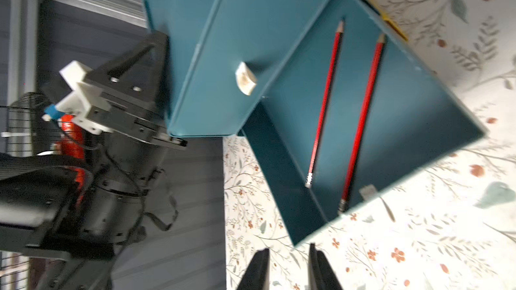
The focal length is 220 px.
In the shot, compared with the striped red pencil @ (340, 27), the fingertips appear lower.
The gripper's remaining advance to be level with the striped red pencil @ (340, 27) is 0.195 meters.
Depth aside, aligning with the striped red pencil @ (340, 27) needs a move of 0.051 meters right and 0.081 meters up.
